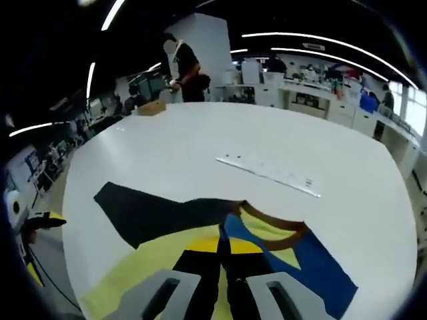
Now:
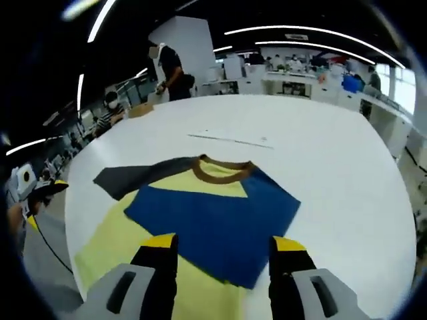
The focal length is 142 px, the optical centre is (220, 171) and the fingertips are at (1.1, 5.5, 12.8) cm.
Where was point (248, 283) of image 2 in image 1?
out of view
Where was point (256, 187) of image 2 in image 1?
[309, 257]
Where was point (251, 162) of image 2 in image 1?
[304, 222]
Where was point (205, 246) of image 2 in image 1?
out of view
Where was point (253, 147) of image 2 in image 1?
[295, 191]
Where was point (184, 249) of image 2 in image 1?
out of view
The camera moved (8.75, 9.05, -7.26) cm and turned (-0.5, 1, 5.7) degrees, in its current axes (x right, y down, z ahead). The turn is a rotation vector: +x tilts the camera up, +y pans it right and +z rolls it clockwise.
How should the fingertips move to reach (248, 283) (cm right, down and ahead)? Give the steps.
Same point in image 1: out of view, so can't triangulate
Depth by eye ≈ 12.8 cm
Right of the camera ≈ 3.4 cm
Down from the camera ≈ 13.4 cm
Offset = (right, down, depth) − fingertips = (3.4, 13.4, 12.8) − (1.1, 5.5, 12.8) = (2.3, 7.9, 0.0) cm
Would the fingertips close on that exact spot? no
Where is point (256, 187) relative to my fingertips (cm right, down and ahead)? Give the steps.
Same point in image 1: (309, 257)
Lens distortion: too large to triangulate
Depth by eye ≈ 24.1 cm
Right of the camera ≈ 6.3 cm
Down from the camera ≈ 2.8 cm
Offset = (right, down, depth) − fingertips = (6.3, 2.8, 24.1) − (1.1, 5.5, 12.8) = (5.2, -2.7, 11.3) cm
Would the fingertips close on that exact spot? no
